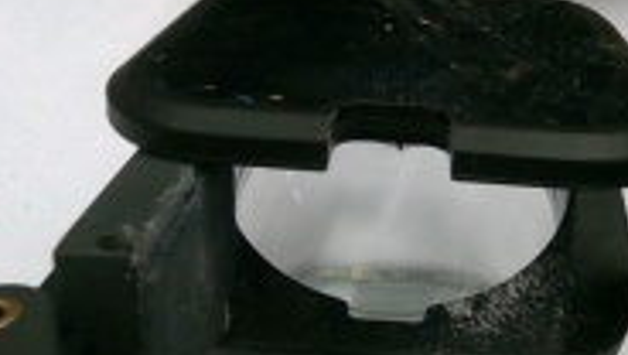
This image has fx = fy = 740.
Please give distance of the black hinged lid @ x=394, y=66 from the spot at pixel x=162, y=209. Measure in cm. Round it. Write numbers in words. three centimetres
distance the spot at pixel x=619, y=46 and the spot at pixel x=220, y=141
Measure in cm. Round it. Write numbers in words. six centimetres
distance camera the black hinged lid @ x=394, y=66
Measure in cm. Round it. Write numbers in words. nine centimetres
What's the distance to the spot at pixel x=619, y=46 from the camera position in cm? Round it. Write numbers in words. ten centimetres
